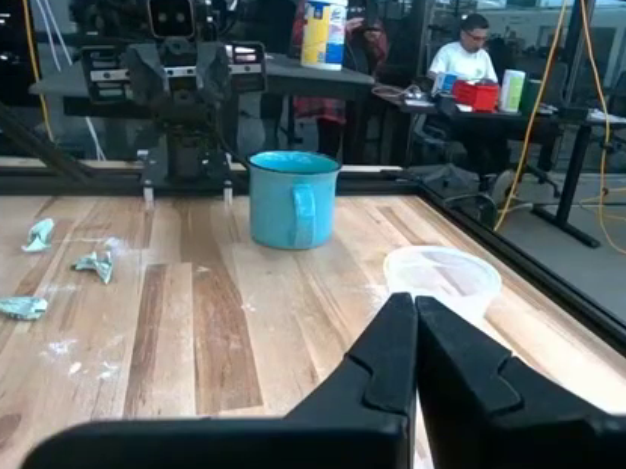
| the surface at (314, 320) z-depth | 44.6 cm |
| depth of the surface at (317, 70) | 131.9 cm |
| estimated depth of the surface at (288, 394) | 35.4 cm |
